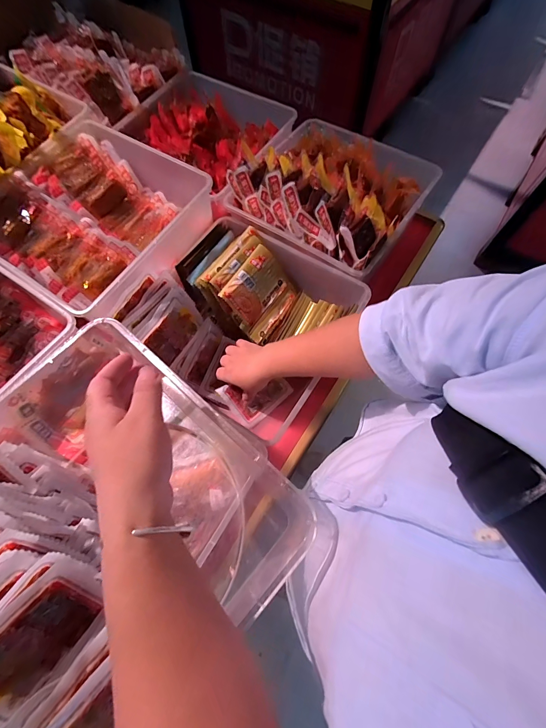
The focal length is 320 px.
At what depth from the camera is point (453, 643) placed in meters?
0.146

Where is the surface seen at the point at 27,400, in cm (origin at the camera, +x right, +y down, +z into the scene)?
(-30.6, 4.5, 40.4)

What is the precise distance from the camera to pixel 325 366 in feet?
1.274

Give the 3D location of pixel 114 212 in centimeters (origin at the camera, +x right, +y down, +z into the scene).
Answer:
(-29.1, -27.8, 59.6)

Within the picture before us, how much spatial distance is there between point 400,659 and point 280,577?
0.313ft

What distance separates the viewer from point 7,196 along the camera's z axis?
0.517 metres

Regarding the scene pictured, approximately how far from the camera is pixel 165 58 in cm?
71.5

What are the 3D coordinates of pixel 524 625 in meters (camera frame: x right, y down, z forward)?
(0.106, 0.110, 0.137)

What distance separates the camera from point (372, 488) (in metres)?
0.235

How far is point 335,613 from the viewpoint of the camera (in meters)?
0.207

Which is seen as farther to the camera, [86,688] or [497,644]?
[86,688]

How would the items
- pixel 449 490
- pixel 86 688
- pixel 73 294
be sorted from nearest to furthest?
pixel 449 490 → pixel 86 688 → pixel 73 294

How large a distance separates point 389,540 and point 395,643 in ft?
0.161

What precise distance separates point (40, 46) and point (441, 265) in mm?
1881

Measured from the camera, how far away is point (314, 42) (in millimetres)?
1438

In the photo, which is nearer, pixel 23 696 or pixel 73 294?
pixel 23 696

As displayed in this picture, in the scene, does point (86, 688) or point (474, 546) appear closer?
point (474, 546)

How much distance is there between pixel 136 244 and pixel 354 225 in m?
0.375

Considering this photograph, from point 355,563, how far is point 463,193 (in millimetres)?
2155

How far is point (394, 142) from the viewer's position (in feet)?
7.122

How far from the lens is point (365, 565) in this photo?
7.94 inches

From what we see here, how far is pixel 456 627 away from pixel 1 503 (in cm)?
33.1

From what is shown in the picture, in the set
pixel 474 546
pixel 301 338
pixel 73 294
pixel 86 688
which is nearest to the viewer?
pixel 474 546
